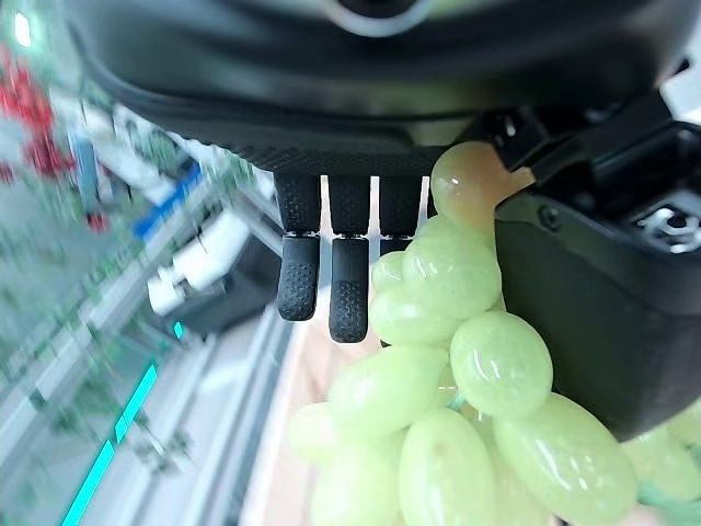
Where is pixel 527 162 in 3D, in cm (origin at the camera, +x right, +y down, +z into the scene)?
(2.9, -2.0, 6.0)

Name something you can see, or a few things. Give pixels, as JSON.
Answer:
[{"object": "green grapes", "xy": [448, 373]}]

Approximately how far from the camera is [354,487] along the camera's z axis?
7.8cm

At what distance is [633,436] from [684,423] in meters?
0.034

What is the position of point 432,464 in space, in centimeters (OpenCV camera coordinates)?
(1.4, 3.9, 6.9)

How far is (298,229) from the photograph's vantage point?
0.137 meters

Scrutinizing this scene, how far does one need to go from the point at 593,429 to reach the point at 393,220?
8.9 centimetres

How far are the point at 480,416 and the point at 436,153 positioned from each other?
69mm

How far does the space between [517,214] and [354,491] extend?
0.072 m

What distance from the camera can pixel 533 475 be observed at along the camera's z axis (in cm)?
6.8

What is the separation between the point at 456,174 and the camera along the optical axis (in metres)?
0.085

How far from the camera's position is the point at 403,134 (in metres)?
0.061

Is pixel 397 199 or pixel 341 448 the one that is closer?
pixel 341 448

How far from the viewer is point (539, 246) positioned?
6.5 centimetres

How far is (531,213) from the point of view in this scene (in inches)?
2.51

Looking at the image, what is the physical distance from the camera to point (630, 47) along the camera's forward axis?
0.044 m

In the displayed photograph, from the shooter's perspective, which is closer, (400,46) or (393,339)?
(400,46)

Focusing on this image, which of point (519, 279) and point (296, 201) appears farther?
point (296, 201)
